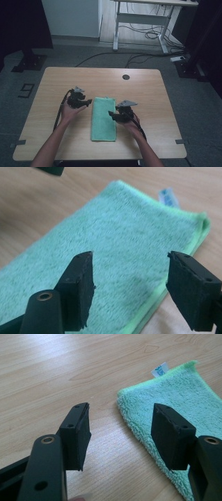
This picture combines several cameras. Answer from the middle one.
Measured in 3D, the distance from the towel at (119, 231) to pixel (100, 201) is 5.4 cm.
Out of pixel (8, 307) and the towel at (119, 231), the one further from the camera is the towel at (119, 231).
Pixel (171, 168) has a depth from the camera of 25.1 cm.
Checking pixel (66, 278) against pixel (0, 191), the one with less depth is pixel (66, 278).
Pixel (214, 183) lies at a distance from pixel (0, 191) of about 30.3 cm.
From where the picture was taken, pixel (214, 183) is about 21.8 cm away.
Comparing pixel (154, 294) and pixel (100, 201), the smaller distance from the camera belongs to pixel (154, 294).
